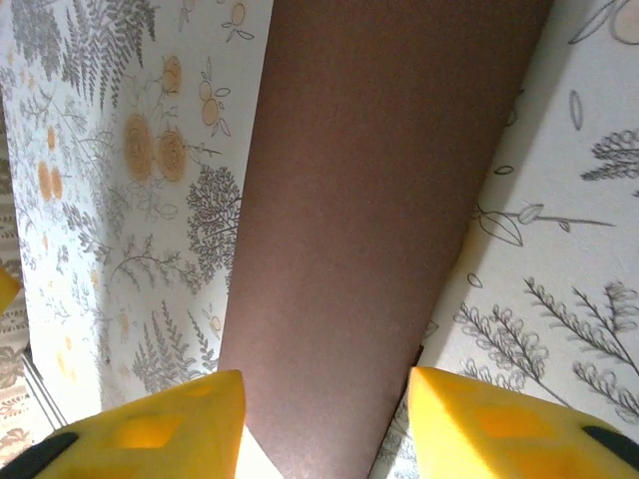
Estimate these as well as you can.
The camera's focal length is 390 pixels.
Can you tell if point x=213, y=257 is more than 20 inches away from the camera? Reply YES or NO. NO
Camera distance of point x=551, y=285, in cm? About 9.3 centimetres
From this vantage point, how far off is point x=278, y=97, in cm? About 14.6 centimetres
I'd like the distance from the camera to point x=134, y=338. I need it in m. About 0.274 metres
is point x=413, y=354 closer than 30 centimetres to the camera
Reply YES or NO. YES
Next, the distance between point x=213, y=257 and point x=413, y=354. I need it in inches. About 4.4 inches
